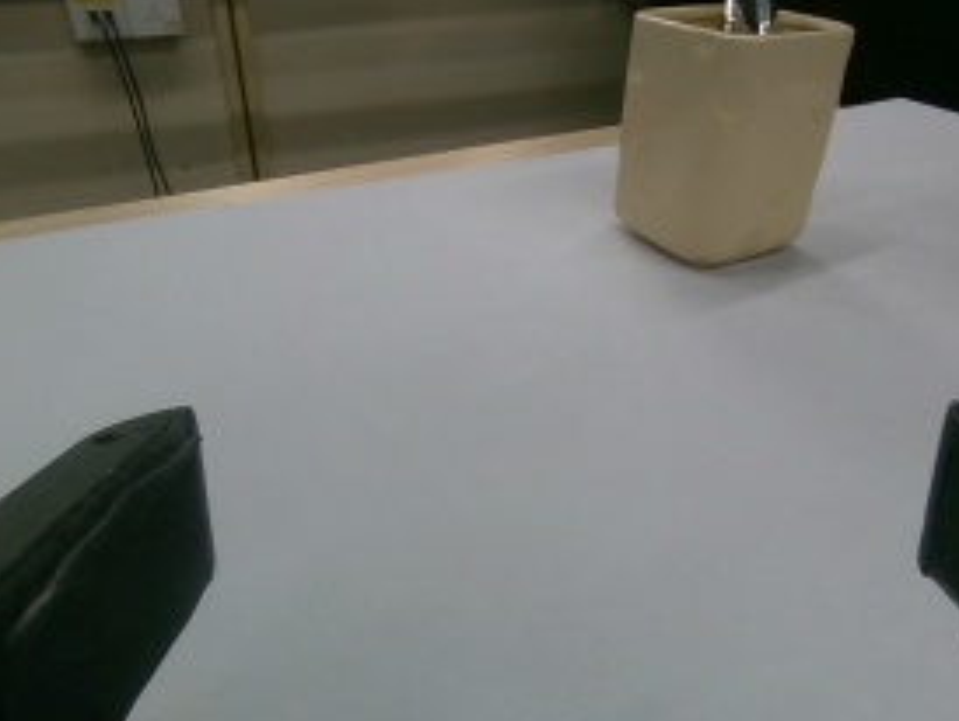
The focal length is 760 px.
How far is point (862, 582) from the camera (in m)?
0.214
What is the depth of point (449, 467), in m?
0.251
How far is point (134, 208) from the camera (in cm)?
48.9
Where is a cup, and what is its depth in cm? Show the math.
Location: (726, 131)
Opposite edges: (713, 263), (742, 37)
Apparent span = sqrt((742 - 713)^2 + (263 - 37)^2) = 228 px
Actual span: about 10.1 cm
Distance = focal length * actual span / apparent span = 760 * 10.1 / 228 = 33.7 cm
